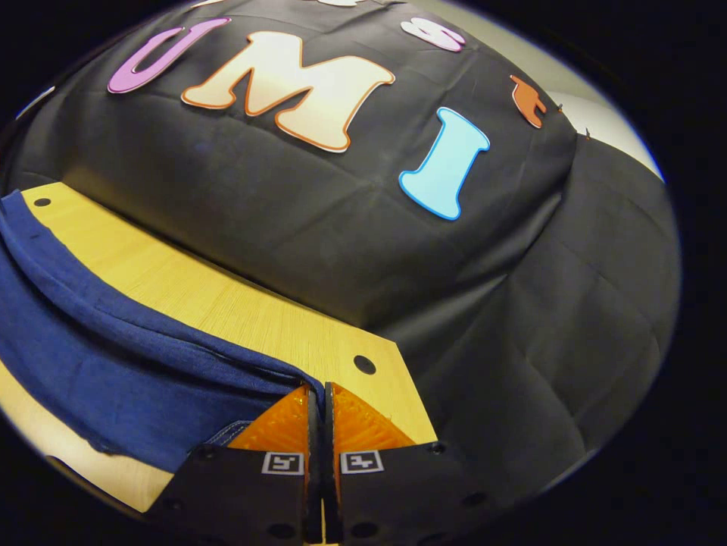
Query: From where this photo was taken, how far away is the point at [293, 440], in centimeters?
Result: The point at [293, 440] sits about 7.0cm away.
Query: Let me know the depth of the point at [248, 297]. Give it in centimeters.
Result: I'd say 43.7cm.
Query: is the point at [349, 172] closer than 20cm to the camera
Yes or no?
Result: No.
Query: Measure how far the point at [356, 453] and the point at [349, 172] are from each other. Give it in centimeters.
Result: My estimate is 45.6cm.
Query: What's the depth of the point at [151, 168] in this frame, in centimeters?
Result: The camera is 29.2cm from the point at [151, 168].
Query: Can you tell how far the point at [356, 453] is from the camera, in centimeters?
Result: Approximately 6.3cm.
